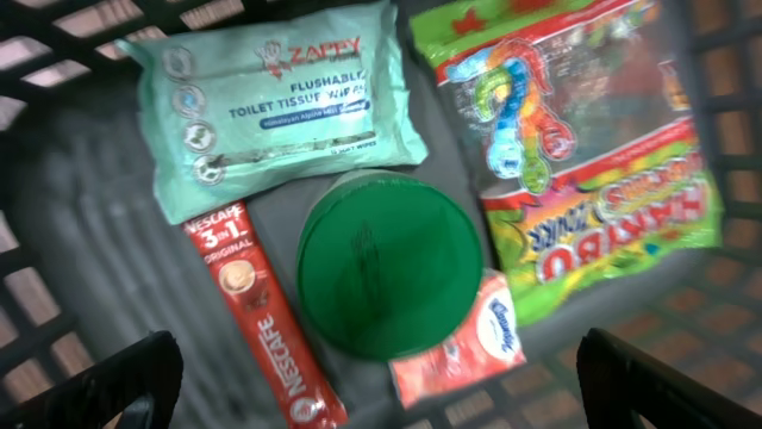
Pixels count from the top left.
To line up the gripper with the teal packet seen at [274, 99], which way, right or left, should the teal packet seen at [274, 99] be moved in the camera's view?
right

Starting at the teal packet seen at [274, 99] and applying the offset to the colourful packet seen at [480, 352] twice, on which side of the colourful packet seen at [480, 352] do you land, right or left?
right

